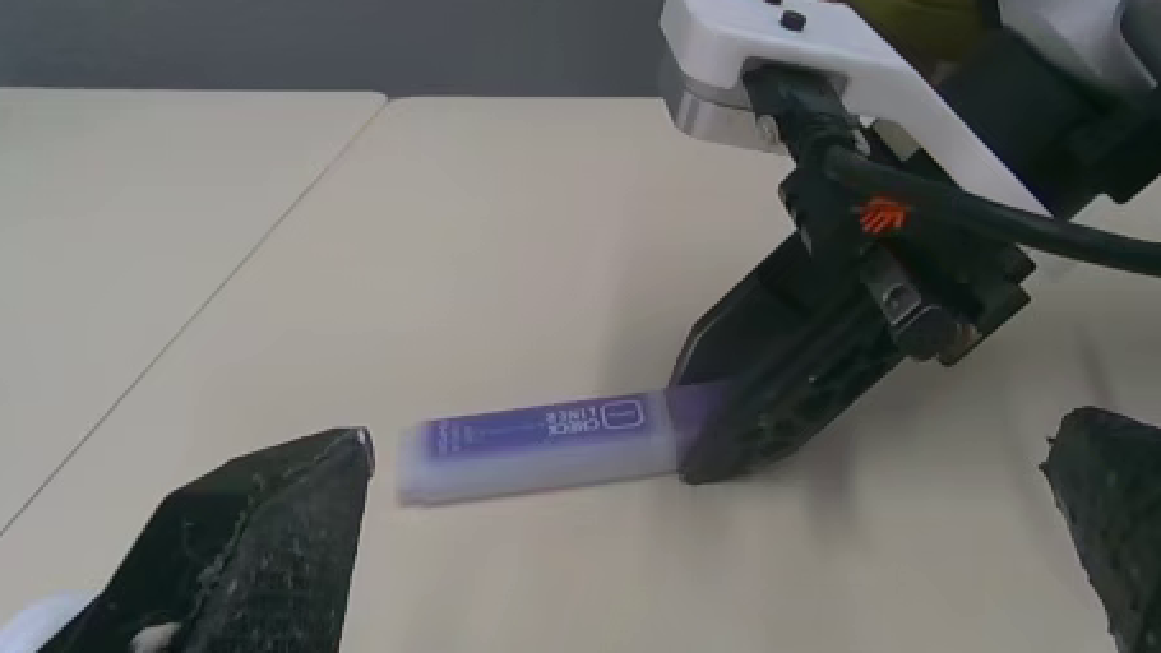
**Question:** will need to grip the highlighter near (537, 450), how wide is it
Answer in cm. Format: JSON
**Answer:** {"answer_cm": 2.5}

